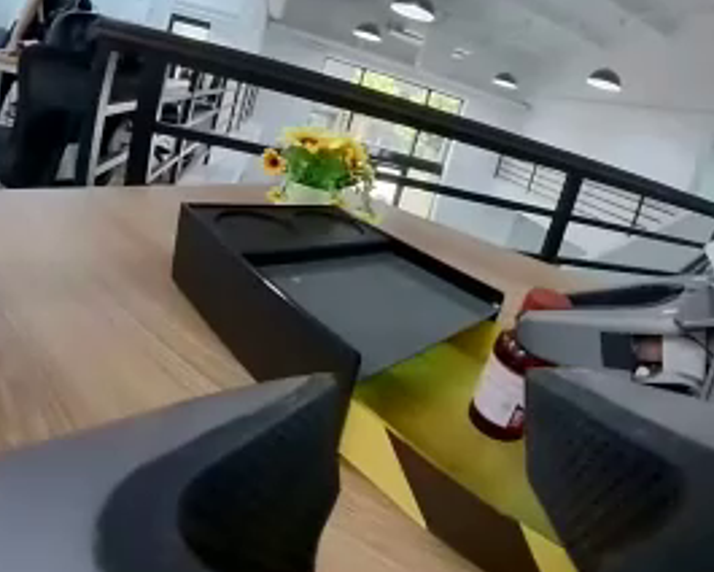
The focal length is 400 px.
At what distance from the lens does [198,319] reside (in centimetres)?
35.5

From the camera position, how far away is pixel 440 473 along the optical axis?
0.209 meters

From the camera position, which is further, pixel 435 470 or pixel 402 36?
pixel 402 36

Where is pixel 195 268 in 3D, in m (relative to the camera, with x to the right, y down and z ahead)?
(-0.141, -0.012, 0.358)

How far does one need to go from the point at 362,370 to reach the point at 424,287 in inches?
6.25

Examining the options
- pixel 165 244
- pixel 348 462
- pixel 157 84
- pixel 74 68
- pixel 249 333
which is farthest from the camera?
pixel 74 68

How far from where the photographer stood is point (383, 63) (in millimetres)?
5547

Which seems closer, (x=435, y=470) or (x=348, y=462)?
(x=435, y=470)

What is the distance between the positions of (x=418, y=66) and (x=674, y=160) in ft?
13.113

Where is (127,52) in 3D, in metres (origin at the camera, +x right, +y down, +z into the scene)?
(-0.603, -0.544, 0.875)

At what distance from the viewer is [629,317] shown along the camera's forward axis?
0.172m

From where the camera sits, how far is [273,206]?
0.444m

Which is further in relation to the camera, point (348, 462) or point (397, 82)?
point (397, 82)

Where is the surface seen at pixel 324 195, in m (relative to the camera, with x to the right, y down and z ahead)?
(-0.047, -0.125, 0.567)

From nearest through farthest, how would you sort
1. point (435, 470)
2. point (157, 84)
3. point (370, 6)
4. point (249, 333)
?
point (435, 470) < point (249, 333) < point (157, 84) < point (370, 6)

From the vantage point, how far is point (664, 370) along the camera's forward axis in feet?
0.528

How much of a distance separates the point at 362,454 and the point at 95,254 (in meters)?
0.324

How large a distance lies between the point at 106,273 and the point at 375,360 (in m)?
0.270

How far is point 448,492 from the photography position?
208 millimetres

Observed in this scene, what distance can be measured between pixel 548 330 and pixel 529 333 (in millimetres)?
14

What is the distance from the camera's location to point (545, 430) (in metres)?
0.090

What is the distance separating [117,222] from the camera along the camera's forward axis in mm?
468

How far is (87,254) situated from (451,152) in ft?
20.528
